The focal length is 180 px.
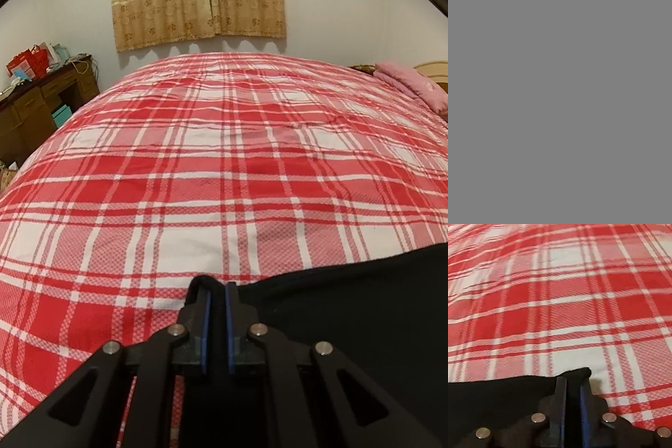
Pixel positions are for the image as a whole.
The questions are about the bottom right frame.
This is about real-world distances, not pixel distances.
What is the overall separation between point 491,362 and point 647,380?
15.1 centimetres

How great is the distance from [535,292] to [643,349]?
14.3 cm

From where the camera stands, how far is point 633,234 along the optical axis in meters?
0.241

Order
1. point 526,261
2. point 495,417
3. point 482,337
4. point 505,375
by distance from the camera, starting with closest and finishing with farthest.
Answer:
point 495,417 < point 505,375 < point 482,337 < point 526,261

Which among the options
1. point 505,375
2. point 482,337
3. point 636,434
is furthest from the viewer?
point 482,337

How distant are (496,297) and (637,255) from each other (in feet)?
0.666

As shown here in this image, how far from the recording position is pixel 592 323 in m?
0.176

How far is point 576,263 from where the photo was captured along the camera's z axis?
0.230 metres

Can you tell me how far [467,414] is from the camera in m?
0.144

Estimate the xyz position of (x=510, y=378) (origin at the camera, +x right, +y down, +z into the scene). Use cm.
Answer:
(-4.6, 4.0, 16.0)

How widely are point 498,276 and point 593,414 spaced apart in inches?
9.68

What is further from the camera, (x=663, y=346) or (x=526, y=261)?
(x=526, y=261)

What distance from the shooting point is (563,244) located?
10.31 inches

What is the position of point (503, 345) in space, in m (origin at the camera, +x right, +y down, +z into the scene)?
(-0.061, 0.011, 0.188)

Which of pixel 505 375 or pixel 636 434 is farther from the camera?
pixel 505 375

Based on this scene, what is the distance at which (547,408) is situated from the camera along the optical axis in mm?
93

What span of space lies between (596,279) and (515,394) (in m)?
0.157

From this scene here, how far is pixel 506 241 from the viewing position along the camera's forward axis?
1.048 feet

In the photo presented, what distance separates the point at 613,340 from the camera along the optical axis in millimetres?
161

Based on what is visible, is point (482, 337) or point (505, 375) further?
point (482, 337)

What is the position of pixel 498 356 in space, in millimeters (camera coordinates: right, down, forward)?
(-65, 22, 182)

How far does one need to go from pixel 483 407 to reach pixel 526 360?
6.1 cm

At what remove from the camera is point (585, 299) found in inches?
7.64
